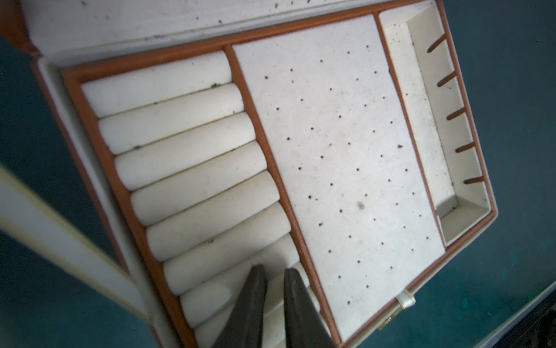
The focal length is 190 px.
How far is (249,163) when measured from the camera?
87mm

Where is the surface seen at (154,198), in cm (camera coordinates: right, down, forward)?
(-4.7, 1.1, 7.5)

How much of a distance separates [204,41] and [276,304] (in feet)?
0.36

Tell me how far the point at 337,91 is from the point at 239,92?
5.2 centimetres

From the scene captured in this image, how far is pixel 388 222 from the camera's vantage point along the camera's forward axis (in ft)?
0.37

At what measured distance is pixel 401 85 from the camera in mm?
139

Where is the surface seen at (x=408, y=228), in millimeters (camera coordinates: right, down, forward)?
(80, 34, 117)

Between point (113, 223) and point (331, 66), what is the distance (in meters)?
0.12

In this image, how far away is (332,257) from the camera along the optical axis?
0.326 ft

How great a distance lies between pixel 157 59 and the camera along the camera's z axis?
77 millimetres

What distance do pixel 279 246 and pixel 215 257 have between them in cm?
2.9

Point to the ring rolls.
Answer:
(194, 171)

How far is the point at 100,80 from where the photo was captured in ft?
0.23

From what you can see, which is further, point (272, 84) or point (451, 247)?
point (451, 247)

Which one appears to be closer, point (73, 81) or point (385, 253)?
point (73, 81)

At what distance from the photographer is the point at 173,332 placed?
0.253 ft

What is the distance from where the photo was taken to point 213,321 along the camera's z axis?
80 mm

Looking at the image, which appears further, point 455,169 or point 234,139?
point 455,169
